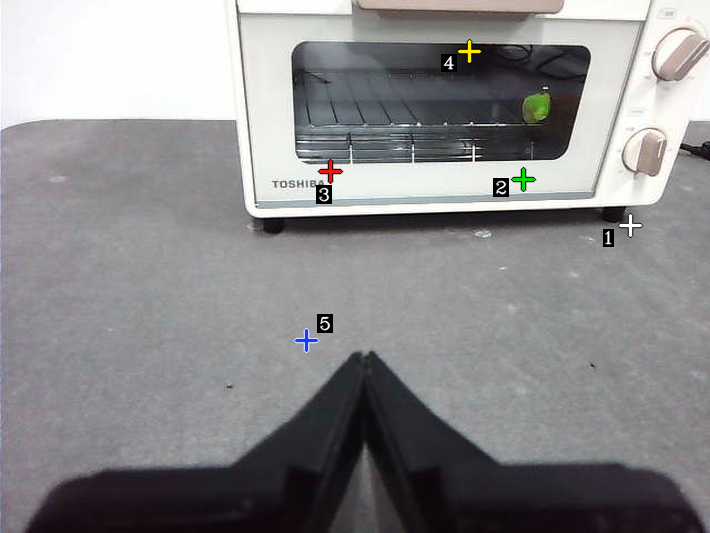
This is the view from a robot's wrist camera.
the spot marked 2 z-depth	429 mm.
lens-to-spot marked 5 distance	325 mm.
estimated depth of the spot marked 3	400 mm.
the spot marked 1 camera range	473 mm.
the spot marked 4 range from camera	369 mm.
